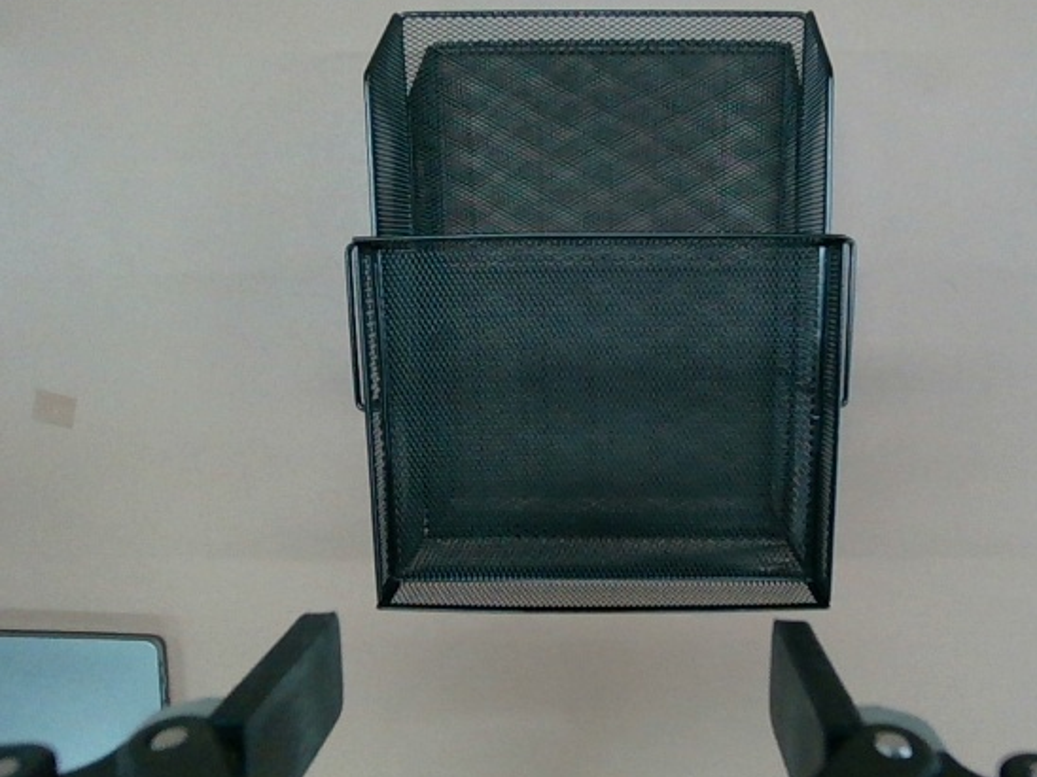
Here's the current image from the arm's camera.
How far from the camera would you say the basket at (602, 288) is? Reply in plain English.

Close to 518 millimetres.

How long is the basket at (602, 288), measured along its longest visible side? Reply in plain English.

It's 380 millimetres long.

need width of the basket at (602, 288)
Reply in plain English.

Around 261 millimetres across.

